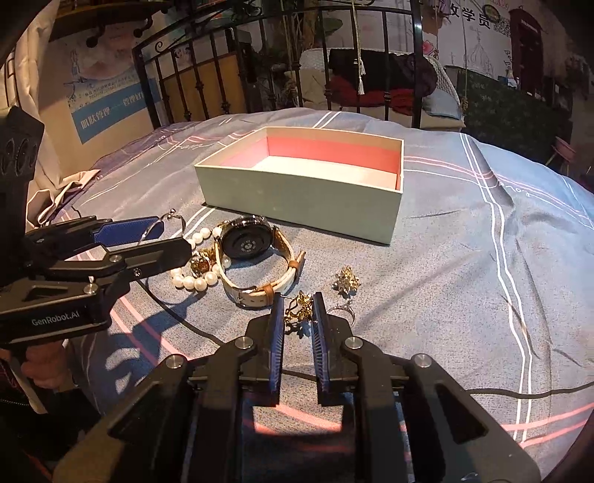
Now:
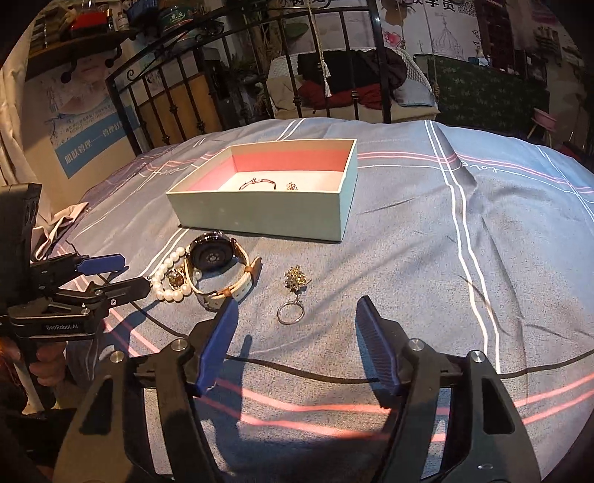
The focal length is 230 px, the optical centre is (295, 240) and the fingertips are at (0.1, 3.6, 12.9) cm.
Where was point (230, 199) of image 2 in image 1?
[271, 181]
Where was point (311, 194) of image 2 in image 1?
[366, 189]
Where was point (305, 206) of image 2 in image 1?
[359, 200]
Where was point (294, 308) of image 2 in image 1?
[342, 314]
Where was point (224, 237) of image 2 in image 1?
[265, 223]
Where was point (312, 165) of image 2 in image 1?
[353, 160]
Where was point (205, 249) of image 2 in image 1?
[242, 234]
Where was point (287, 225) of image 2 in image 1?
[333, 218]
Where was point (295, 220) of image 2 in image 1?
[345, 215]
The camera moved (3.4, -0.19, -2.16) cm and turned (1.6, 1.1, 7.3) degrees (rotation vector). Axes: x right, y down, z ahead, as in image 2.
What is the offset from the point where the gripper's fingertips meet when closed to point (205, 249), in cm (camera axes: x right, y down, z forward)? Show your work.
Match in image 1: (242, 234)
Lens distortion: too large to triangulate
Depth by eye ≈ 18.1 cm
Right of the camera ≈ -7.5 cm
Down from the camera ≈ 0.7 cm
Offset = (right, down, depth) - fingertips = (-7.5, 0.7, 18.1) - (0.1, 3.6, 12.9) = (-7.6, -2.9, 5.2) cm
Between the fingers? no
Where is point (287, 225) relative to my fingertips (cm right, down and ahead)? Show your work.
Match in image 1: (333, 218)
Lens distortion: small
Without the rotation = (333, 218) rotated by (-1.6, -1.1, -7.3) degrees = (326, 220)
Shift in x = 326 - 287 = 39 px
Pixels from centre = 326 - 295 = 31 px
Depth = (focal length × move right - pixels from centre × move ahead) / shift = (230 × 3.4 - 31 × (-2.16)) / 39 = (782 - (-66.96)) / 39 = 848.96 / 39 = 21.8 cm
Right of the camera = (x - centre x) × depth / focal length = (287 - 295) × 21.8 / 230 = -0.8 cm
Down from the camera = (y - centre y) × depth / focal length = (225 - 240) × 21.8 / 230 = -1.4 cm
Offset = (right, down, depth) - fingertips = (-0.8, -1.4, 21.8) - (0.1, 3.6, 12.9) = (-0.9, -5.0, 8.9) cm
Between the fingers? no
